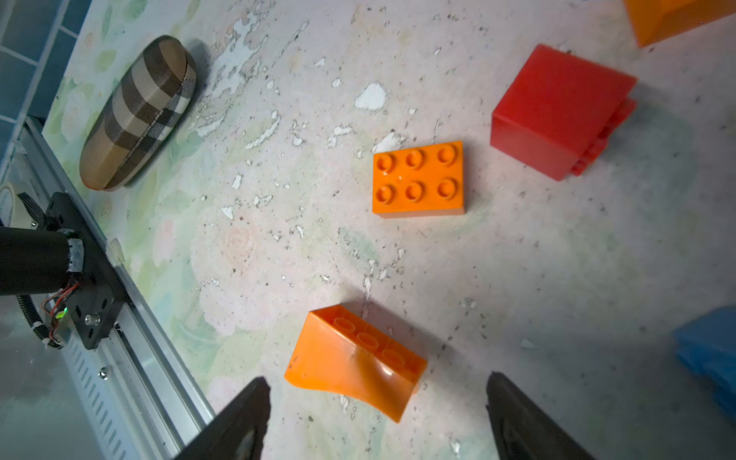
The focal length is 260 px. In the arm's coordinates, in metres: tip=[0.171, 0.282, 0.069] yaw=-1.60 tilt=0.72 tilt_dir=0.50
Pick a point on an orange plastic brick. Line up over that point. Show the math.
Orange plastic brick: at (349, 360)
Spot straight below the gripper: (400, 360)
Error right in the image ≈ -0.024 m
Error up in the image ≈ -0.001 m
Image right, in the arm's axes = (cos(yaw), sin(yaw)) = (cos(-1.60), sin(-1.60)) = (-0.029, -1.000)
Image up, in the arm's axes = (-sin(yaw), cos(yaw)) = (1.000, -0.029)
Move = error right × image right + error up × image up = -0.024 × (-0.029, -1.000) + (-0.001) × (1.000, -0.029) = (0.000, 0.024) m
Target = tip + move = (0.171, 0.282) + (0.000, 0.024) = (0.171, 0.306) m
Length of the move = √(0.000² + 0.024²) = 0.024 m
Already lined up (within 0.02 m)? 0.024 ≥ 0.02, so no
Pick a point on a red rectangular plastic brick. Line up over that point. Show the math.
Red rectangular plastic brick: at (563, 106)
Spot straight below the gripper: (400, 360)
Error right in the image ≈ 0.071 m
Error up in the image ≈ 0.100 m
Image right, in the arm's axes = (cos(yaw), sin(yaw)) = (cos(-1.60), sin(-1.60)) = (-0.029, -1.000)
Image up, in the arm's axes = (-sin(yaw), cos(yaw)) = (1.000, -0.029)
Move = error right × image right + error up × image up = 0.071 × (-0.029, -1.000) + 0.100 × (1.000, -0.029) = (0.098, -0.074) m
Target = tip + move = (0.171, 0.282) + (0.098, -0.074) = (0.269, 0.208) m
Length of the move = √(0.098² + (-0.074)²) = 0.123 m
Already lined up (within 0.02 m)? 0.123 ≥ 0.02, so no
